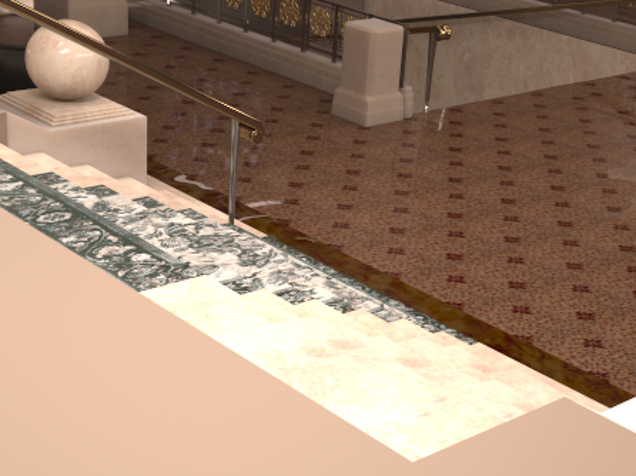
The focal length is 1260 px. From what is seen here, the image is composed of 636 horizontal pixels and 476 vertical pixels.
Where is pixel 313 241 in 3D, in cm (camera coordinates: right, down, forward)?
(-3, 3, 828)

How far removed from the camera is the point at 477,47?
15.9 meters

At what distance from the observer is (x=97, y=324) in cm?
474

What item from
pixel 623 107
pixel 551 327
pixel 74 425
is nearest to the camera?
pixel 74 425

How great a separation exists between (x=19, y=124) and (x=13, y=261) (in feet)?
7.25

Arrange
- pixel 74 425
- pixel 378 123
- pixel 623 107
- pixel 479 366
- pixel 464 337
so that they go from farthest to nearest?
pixel 623 107
pixel 378 123
pixel 464 337
pixel 479 366
pixel 74 425

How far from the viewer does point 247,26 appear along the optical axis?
12.6 m

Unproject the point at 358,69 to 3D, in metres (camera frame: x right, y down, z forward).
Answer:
(0.35, -1.42, 10.77)

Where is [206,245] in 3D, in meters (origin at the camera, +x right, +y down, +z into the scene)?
(-0.55, 0.04, 6.24)

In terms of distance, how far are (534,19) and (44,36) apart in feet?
28.6

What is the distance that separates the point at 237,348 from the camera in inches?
182

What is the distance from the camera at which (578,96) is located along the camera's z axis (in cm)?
1224

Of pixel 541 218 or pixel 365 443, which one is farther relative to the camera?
pixel 541 218

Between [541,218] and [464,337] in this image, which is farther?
[541,218]

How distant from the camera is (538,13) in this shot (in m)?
15.1

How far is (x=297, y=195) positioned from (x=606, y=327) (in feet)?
8.80

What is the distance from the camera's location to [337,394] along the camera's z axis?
4.34m

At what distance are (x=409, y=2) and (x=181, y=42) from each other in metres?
4.40

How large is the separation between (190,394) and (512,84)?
1186 centimetres

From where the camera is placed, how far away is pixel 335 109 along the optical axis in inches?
435

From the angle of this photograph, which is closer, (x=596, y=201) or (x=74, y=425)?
(x=74, y=425)

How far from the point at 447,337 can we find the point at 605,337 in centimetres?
129

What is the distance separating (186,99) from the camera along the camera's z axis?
11.2 metres
